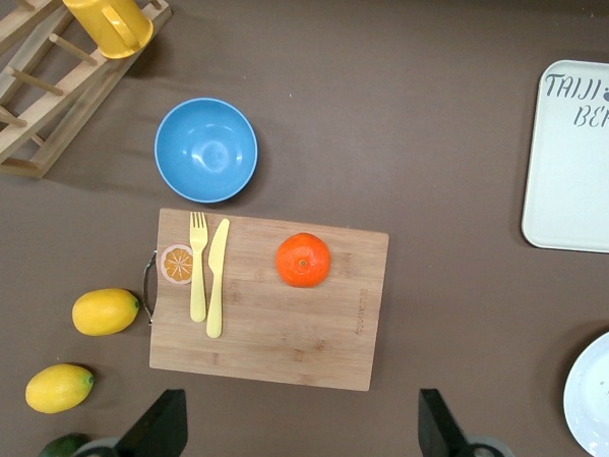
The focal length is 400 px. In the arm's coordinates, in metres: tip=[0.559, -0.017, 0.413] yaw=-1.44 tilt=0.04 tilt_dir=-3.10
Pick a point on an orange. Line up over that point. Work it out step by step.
Orange: pixel (303, 254)
Where the gripper would land: (321, 261)
Offset right in the picture ≈ -0.024 m
Offset up in the picture ≈ 0.009 m
Picture right, in the arm's axes = (cos(yaw), sin(yaw)) = (cos(-1.44), sin(-1.44)) = (0.130, -0.991)
Picture up, in the arm's axes = (-sin(yaw), cos(yaw)) = (0.991, 0.130)
Move = offset right × picture right + offset up × picture up = -0.024 × (0.130, -0.991) + 0.009 × (0.991, 0.130) = (0.006, 0.025) m
Target = tip + move = (0.559, -0.017) + (0.006, 0.025) = (0.565, 0.008) m
Distance to move = √(0.006² + 0.025²) = 0.026 m
Lined up already (within 0.02 m)? 0.026 ≥ 0.02, so no
